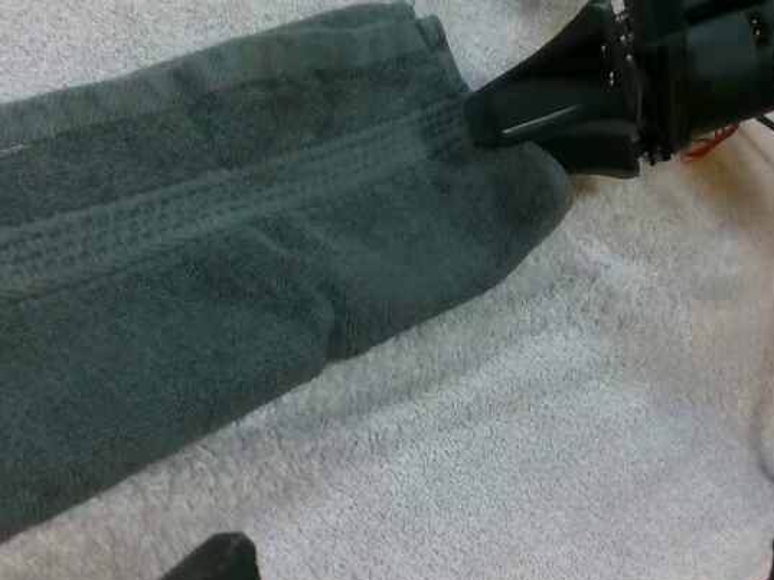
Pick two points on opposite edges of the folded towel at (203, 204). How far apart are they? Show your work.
Physical size ≈ 13.7 cm
Edge pixels: (134, 72), (297, 384)
Size in pixels = √((297 − 134)² + (384 − 72)²) = 352 px
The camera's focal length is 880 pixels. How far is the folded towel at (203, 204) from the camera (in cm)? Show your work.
Distance = focal length × physical size ÷ size in pixels = 880 × 13.7 ÷ 352 = 34.2 cm
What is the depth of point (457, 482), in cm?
36.4
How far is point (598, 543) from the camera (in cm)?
39.5
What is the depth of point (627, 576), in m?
0.399
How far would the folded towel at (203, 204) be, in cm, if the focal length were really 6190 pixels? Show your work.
Distance = focal length × physical size ÷ size in pixels = 6190 × 13.7 ÷ 352 = 240.9 cm
